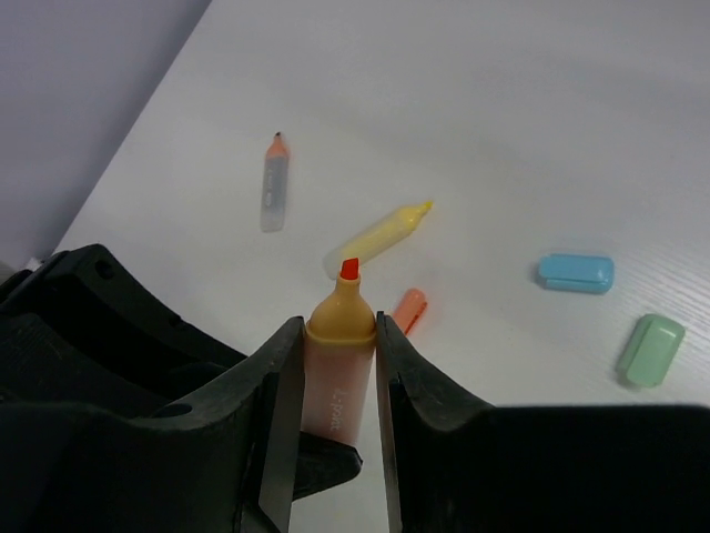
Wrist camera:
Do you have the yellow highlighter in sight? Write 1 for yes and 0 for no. 1
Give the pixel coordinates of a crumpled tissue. no crumpled tissue in this image
